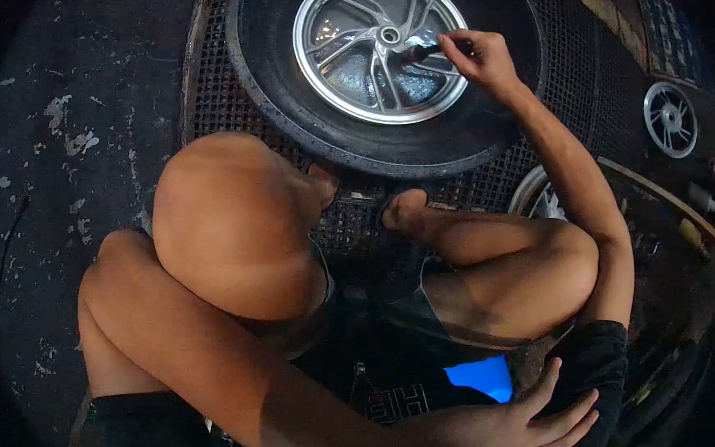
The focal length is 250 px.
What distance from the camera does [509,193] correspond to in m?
0.68

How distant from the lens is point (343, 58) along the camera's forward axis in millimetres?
467

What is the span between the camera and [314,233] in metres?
0.68

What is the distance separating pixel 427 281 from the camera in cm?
35.5

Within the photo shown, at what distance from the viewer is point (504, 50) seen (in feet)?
0.75

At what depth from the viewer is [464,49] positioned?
24.9 cm

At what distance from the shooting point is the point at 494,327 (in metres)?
0.24

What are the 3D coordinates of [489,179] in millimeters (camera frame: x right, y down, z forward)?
(385, -127, 657)

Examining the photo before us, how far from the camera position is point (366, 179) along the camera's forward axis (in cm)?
67.1

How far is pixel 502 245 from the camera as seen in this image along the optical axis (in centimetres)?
29.5
